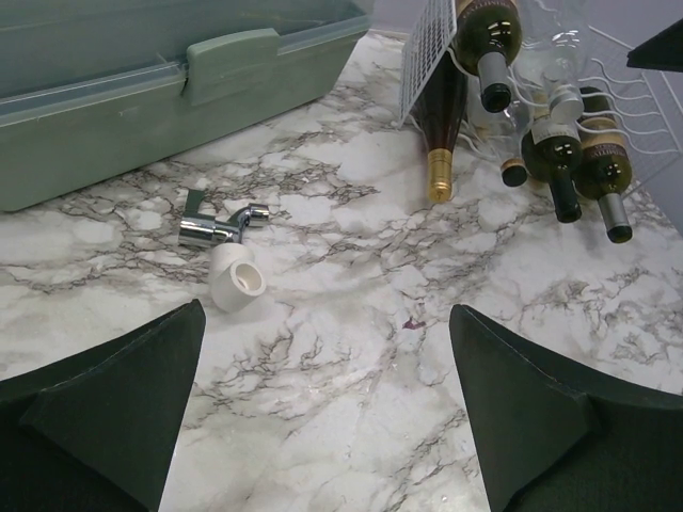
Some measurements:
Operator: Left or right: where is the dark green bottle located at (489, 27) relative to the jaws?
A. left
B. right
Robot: B
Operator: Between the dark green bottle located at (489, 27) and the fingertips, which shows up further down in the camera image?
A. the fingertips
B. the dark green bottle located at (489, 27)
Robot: A
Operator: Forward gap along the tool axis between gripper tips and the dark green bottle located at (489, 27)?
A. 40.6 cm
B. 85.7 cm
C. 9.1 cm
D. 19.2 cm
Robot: A
